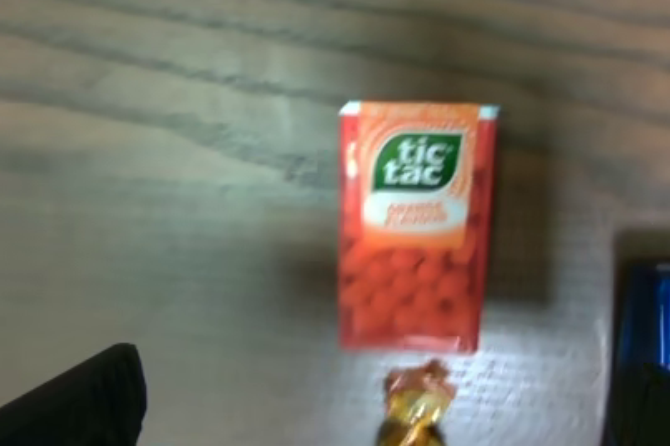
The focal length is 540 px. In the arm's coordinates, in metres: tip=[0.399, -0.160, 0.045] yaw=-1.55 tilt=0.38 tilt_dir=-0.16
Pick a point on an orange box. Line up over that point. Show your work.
Orange box: pixel (416, 223)
Where the gripper would land: (365, 309)
Error right in the image: about 0.012 m
Error up in the image: about 0.023 m
Image right, in the arm's axes = (cos(yaw), sin(yaw)) = (cos(-1.55), sin(-1.55)) = (0.021, -1.000)
Image up, in the arm's axes = (-sin(yaw), cos(yaw)) = (1.000, 0.021)
Move = error right * image right + error up * image up = 0.012 * (0.021, -1.000) + 0.023 * (1.000, 0.021) = (0.023, -0.012) m
Goal = tip + move = (0.399, -0.160) + (0.023, -0.012) = (0.422, -0.172) m
Length of the move = sqrt(0.023^2 + (-0.012)^2) = 0.026 m
Already lined up (within 0.02 m)? 0.026 >= 0.02, so no
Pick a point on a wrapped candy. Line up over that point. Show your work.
Wrapped candy: pixel (413, 425)
Where the gripper would land: (365, 309)
Error right in the image: about 0.014 m
Error up in the image: about -0.036 m
Image right, in the arm's axes = (cos(yaw), sin(yaw)) = (cos(-1.55), sin(-1.55)) = (0.021, -1.000)
Image up, in the arm's axes = (-sin(yaw), cos(yaw)) = (1.000, 0.021)
Move = error right * image right + error up * image up = 0.014 * (0.021, -1.000) + (-0.036) * (1.000, 0.021) = (-0.036, -0.015) m
Goal = tip + move = (0.399, -0.160) + (-0.036, -0.015) = (0.363, -0.175) m
Length of the move = sqrt((-0.036)^2 + (-0.015)^2) = 0.039 m
Already lined up (within 0.02 m)? 0.039 >= 0.02, so no
